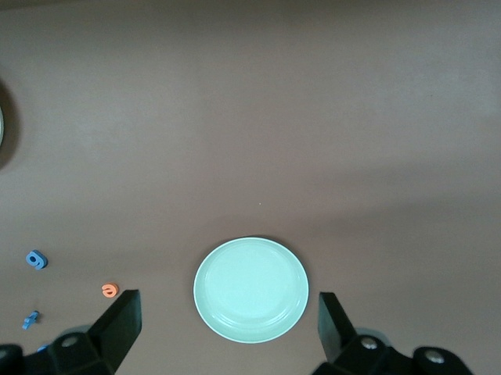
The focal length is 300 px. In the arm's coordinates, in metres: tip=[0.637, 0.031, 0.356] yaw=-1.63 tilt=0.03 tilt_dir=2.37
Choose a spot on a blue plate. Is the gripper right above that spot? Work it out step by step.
Blue plate: at (251, 283)
Spot straight below the gripper: (247, 195)
Error right in the image: about 0.004 m
Error up in the image: about -0.160 m
Image right, in the arm's axes = (cos(yaw), sin(yaw)) = (cos(-1.63), sin(-1.63)) = (-0.059, -0.998)
Image up, in the arm's axes = (-sin(yaw), cos(yaw)) = (0.998, -0.059)
Move = error right * image right + error up * image up = 0.004 * (-0.059, -0.998) + (-0.160) * (0.998, -0.059) = (-0.160, 0.005) m
Target = tip + move = (0.637, 0.031) + (-0.160, 0.005) = (0.477, 0.036) m
Length of the move = sqrt((-0.160)^2 + 0.005^2) = 0.160 m
Lined up (within 0.02 m)? 0.160 >= 0.02, so no
